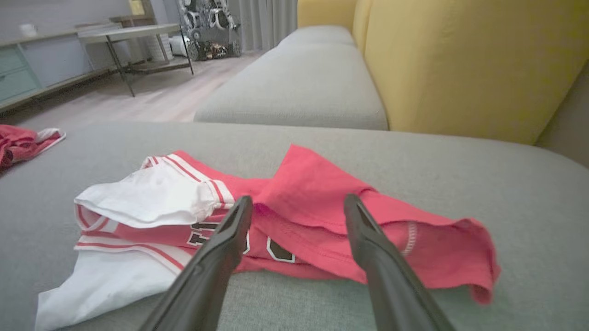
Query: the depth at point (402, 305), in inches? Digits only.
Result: 2.3
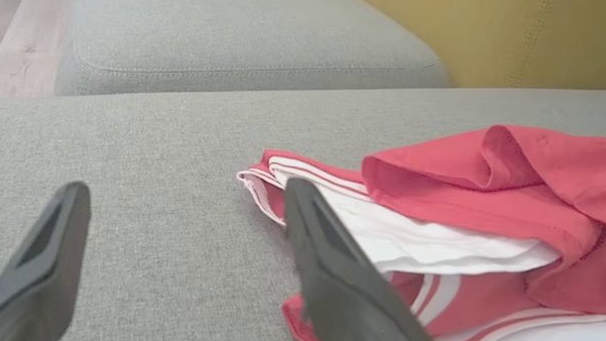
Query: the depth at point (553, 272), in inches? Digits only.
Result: 10.3
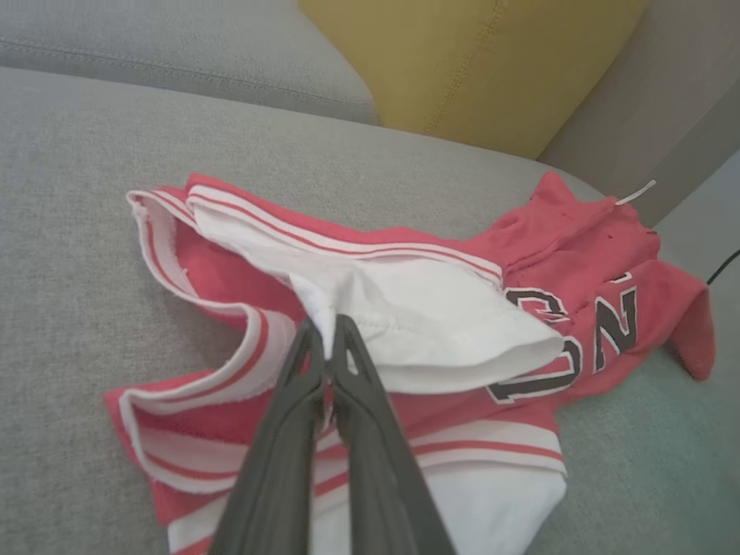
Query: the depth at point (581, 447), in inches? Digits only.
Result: 7.7
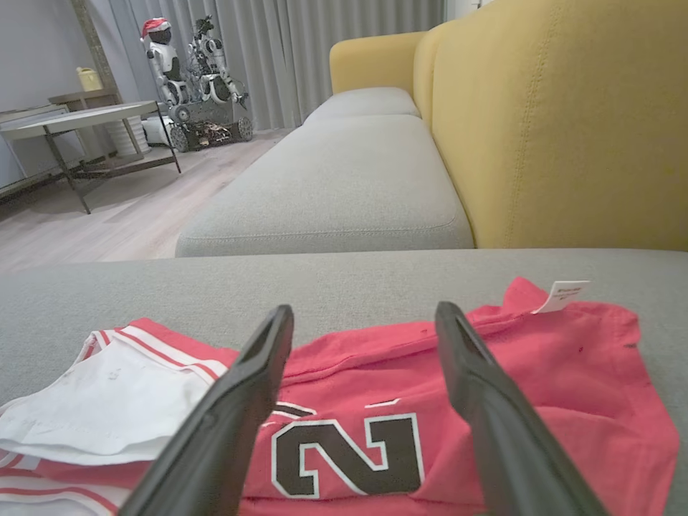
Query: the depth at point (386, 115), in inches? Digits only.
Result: 58.1
